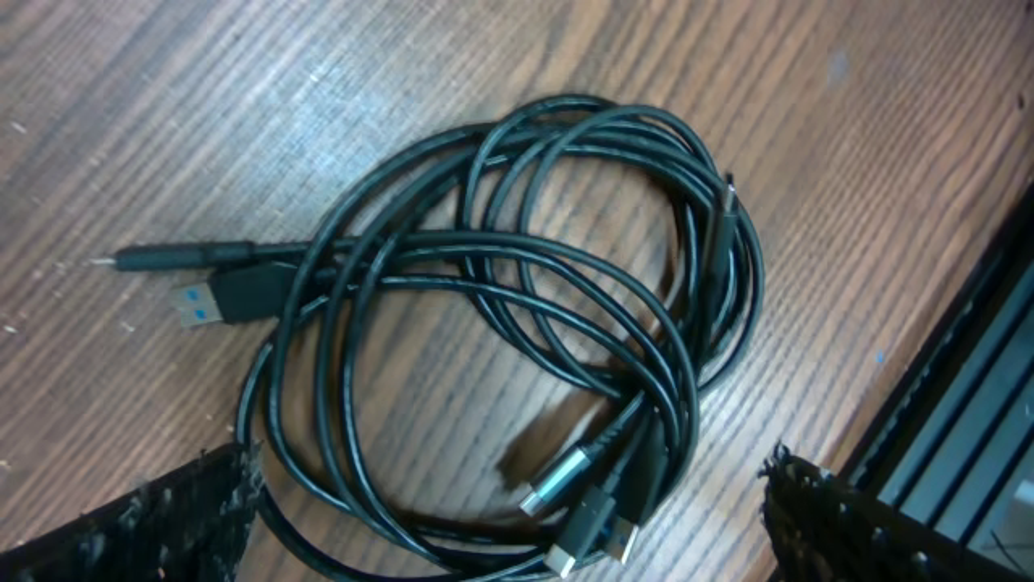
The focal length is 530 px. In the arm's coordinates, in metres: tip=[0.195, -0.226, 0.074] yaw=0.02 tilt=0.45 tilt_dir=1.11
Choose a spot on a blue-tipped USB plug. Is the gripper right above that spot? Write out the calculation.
Blue-tipped USB plug: at (201, 299)
Where the gripper would land: (460, 375)
Offset right in the image ≈ -0.078 m
Offset up in the image ≈ 0.028 m
Image right, in the arm's axes = (cos(yaw), sin(yaw)) = (cos(0.02), sin(0.02)) = (1.000, 0.020)
Image up, in the arm's axes = (-sin(yaw), cos(yaw)) = (-0.020, 1.000)
Move = offset right × image right + offset up × image up = -0.078 × (1.000, 0.020) + 0.028 × (-0.020, 1.000) = (-0.079, 0.026) m
New position = tip + move = (0.195, -0.226) + (-0.079, 0.026) = (0.116, -0.200) m
Length of the move = √((-0.079)² + 0.026²) = 0.083 m
Lined up (within 0.02 m)? 0.083 ≥ 0.02, so no
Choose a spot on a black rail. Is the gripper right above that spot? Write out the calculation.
Black rail: at (968, 421)
Where the gripper would land: (460, 375)
Offset right in the image ≈ 0.204 m
Offset up in the image ≈ -0.023 m
Image right, in the arm's axes = (cos(yaw), sin(yaw)) = (cos(0.02), sin(0.02)) = (1.000, 0.020)
Image up, in the arm's axes = (-sin(yaw), cos(yaw)) = (-0.020, 1.000)
Move = offset right × image right + offset up × image up = 0.204 × (1.000, 0.020) + (-0.023) × (-0.020, 1.000) = (0.204, -0.019) m
New position = tip + move = (0.195, -0.226) + (0.204, -0.019) = (0.399, -0.245) m
Length of the move = √(0.204² + (-0.019)²) = 0.205 m
Lined up (within 0.02 m)? 0.205 ≥ 0.02, so no
